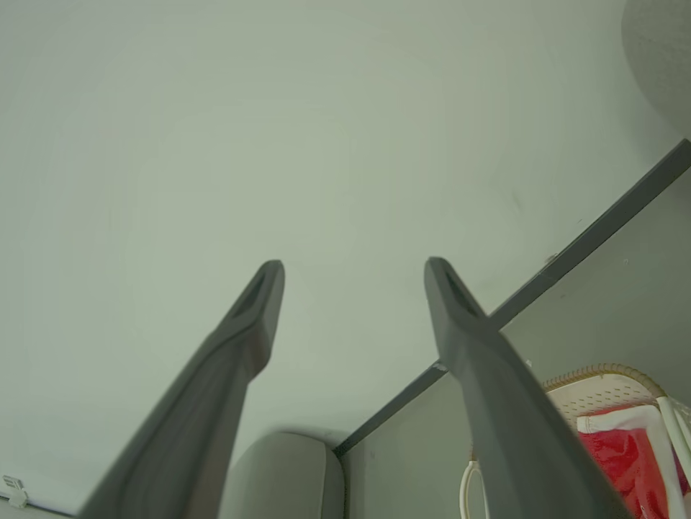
Compute the norm of the vector from the basket at column 601, row 386 to pixel column 514, row 65.
A. 73.5 centimetres
B. 39.2 centimetres
C. 11.1 centimetres
D. 20.9 centimetres
Answer:
B
Compute the norm of the vector from pixel column 13, row 497 to pixel column 21, row 37.
A. 359.3 centimetres
B. 194.5 centimetres
C. 105.3 centimetres
Answer:
B
Compute the norm of the vector from pixel column 690, row 109 to pixel column 348, row 298.
A. 57.9 centimetres
B. 121.1 centimetres
C. 27.7 centimetres
D. 253.4 centimetres
Answer:
A
Compute the norm of the vector from pixel column 689, row 441 to pixel column 290, row 188.
A. 114.1 centimetres
B. 54.1 centimetres
C. 241.0 centimetres
Answer:
B
Between pixel column 348, row 298 and pixel column 514, row 65, which is at greater depth?
A. pixel column 348, row 298
B. pixel column 514, row 65
Answer:
A
I'd like the distance from the camera to pixel column 290, row 188.
A. 57.2 centimetres
B. 84.5 centimetres
Answer:
A
Pixel column 13, row 497 or the basket at column 601, row 386: which one is farther away from the camera?
A. the basket at column 601, row 386
B. pixel column 13, row 497
Answer:
B
